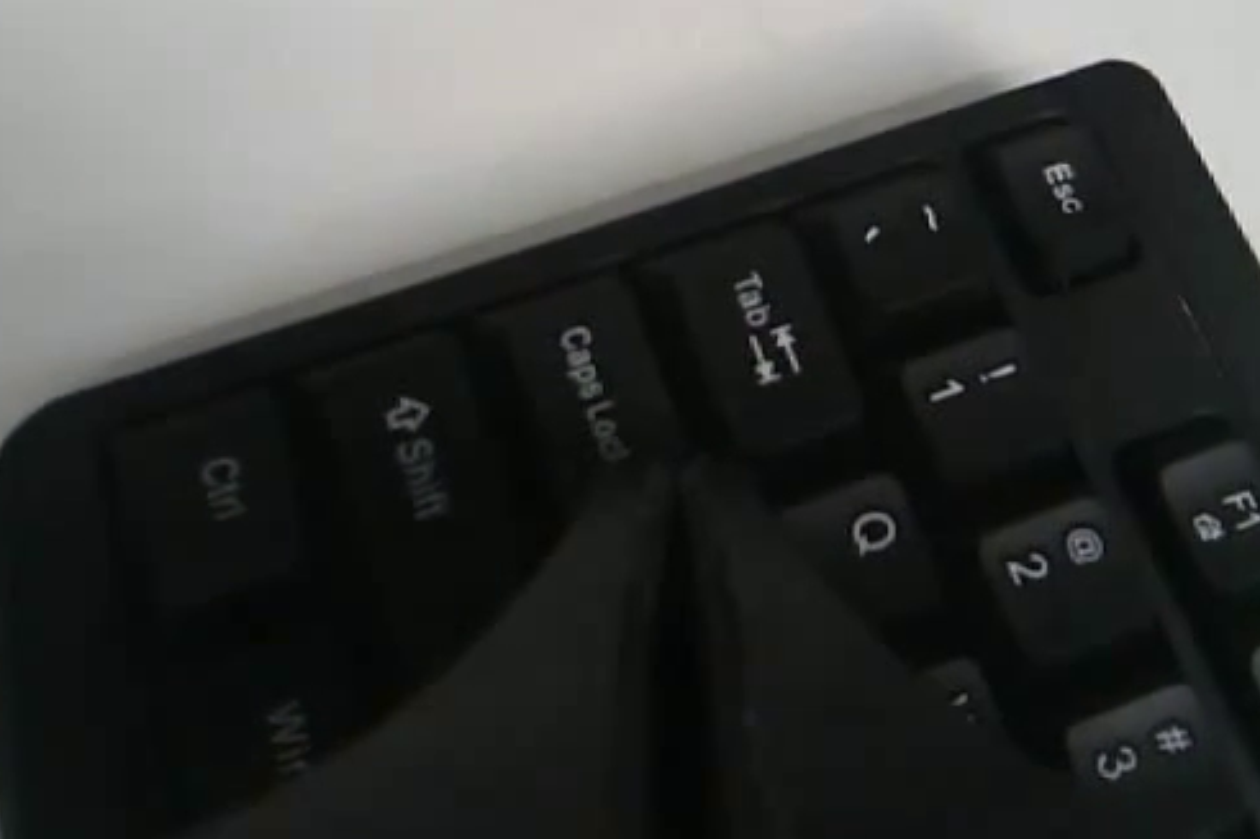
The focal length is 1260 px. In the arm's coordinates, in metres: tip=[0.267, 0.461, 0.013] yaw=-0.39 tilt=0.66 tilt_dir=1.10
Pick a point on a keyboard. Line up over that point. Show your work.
Keyboard: pixel (986, 339)
Spot straight below the gripper: (655, 624)
Offset right in the image ≈ 0.033 m
Offset up in the image ≈ 0.030 m
Image right, in the arm's axes = (cos(yaw), sin(yaw)) = (cos(-0.39), sin(-0.39)) = (0.925, -0.380)
Image up, in the arm's axes = (-sin(yaw), cos(yaw)) = (0.380, 0.925)
Move = offset right * image right + offset up * image up = 0.033 * (0.925, -0.380) + 0.030 * (0.380, 0.925) = (0.042, 0.015) m
Goal = tip + move = (0.267, 0.461) + (0.042, 0.015) = (0.309, 0.476) m
Length of the move = sqrt(0.042^2 + 0.015^2) = 0.045 m
Lined up to begin with (within 0.02 m)? 0.045 >= 0.02, so no
